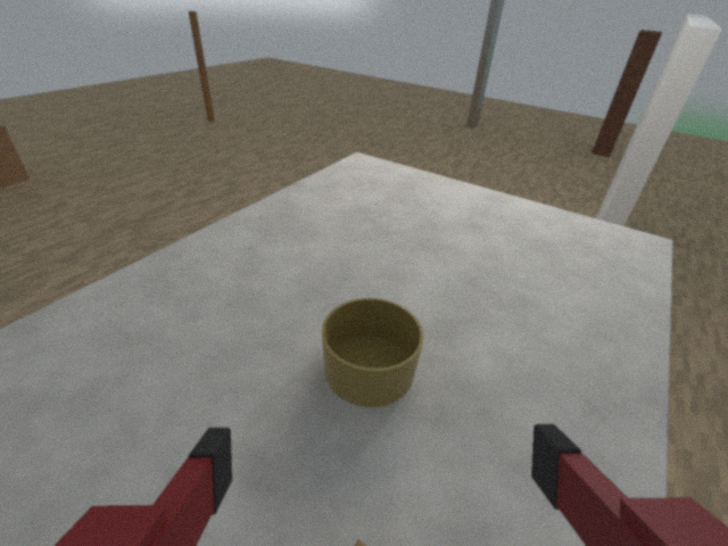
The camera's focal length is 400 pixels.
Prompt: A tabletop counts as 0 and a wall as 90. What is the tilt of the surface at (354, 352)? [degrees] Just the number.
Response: 0

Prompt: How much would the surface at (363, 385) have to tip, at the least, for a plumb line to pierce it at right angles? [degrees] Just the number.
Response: 88

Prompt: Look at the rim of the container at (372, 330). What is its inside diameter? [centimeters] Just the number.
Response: 8.2

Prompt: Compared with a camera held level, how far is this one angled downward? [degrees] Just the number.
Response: 37

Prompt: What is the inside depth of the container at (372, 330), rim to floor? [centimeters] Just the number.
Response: 4.6

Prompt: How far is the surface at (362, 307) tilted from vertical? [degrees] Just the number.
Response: 2

